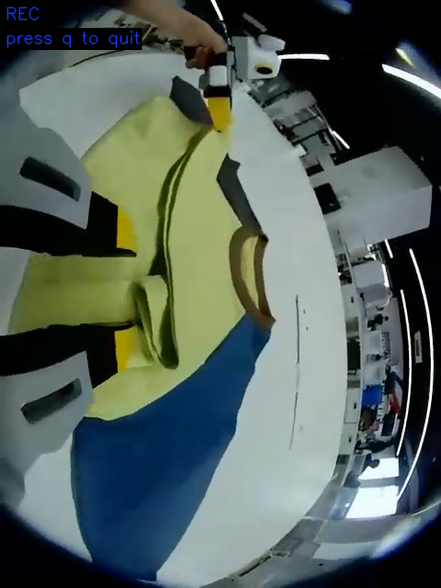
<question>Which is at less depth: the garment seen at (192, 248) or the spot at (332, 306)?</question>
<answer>The garment seen at (192, 248)</answer>
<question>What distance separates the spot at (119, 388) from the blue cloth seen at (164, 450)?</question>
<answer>2.6 inches</answer>
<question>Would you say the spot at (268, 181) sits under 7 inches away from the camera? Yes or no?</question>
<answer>No</answer>
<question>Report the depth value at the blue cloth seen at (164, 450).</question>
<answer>4.2 inches</answer>
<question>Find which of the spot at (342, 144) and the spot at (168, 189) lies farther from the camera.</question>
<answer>The spot at (342, 144)</answer>
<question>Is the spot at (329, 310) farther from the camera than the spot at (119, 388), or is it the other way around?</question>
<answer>The spot at (329, 310)</answer>
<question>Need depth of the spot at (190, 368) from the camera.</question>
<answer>5.8 inches</answer>
